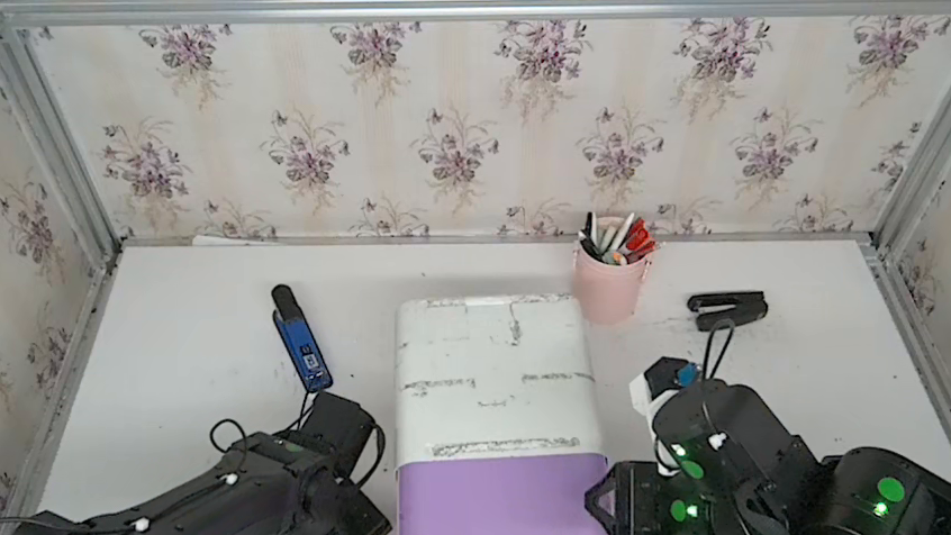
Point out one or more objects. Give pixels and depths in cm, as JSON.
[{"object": "pink pen holder cup", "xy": [614, 257], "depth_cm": 104.4}, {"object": "black stapler", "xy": [741, 306], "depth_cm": 113.0}]
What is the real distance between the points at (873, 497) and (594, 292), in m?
0.645
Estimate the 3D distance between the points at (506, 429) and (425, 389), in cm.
8.6
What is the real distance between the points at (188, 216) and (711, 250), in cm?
78.7
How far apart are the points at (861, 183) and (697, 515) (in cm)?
83.8
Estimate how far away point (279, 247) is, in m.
1.260
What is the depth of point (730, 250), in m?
1.237
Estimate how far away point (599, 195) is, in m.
1.223
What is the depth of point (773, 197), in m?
1.234
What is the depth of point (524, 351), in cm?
81.9
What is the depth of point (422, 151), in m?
1.161
